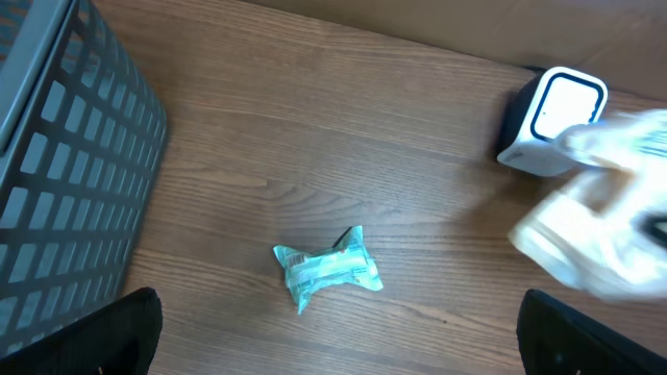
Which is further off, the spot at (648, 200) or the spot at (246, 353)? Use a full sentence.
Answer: Given the spot at (648, 200) and the spot at (246, 353), the farther one from the lens is the spot at (246, 353).
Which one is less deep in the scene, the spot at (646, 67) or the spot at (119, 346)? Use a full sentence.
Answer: From the camera's viewpoint, the closer of the spot at (646, 67) and the spot at (119, 346) is the spot at (119, 346).
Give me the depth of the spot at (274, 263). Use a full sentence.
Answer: Along the camera's viewing axis, the spot at (274, 263) is 0.444 m out.
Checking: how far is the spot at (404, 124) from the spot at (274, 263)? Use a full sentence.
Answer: The spot at (404, 124) and the spot at (274, 263) are 0.265 m apart.
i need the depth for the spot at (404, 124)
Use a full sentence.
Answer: The spot at (404, 124) has a depth from the camera of 0.488 m.
